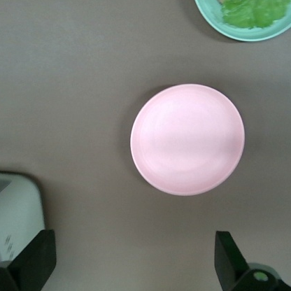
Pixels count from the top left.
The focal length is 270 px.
**Question:** Sideways and up-down adjustment to point the claw at the pink plate near column 186, row 139? Reply in plain English.
**Answer:** The end effector points straight at the pink plate near column 186, row 139 after shifting 74 mm right and 43 mm up.

**Question:** what's the forward distance to the pink plate near column 186, row 139 from the fingertips along the gripper's pointing direction
Reply in plain English.
**Answer:** The forward offset of the pink plate near column 186, row 139 from the gripper's fingertips along the gripper's pointing direction is 335 mm.

